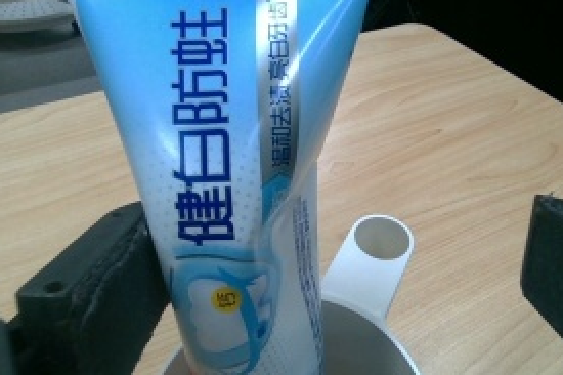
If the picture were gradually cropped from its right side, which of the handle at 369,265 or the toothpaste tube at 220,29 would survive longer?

the toothpaste tube

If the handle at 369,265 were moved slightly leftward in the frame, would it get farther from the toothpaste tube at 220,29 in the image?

no

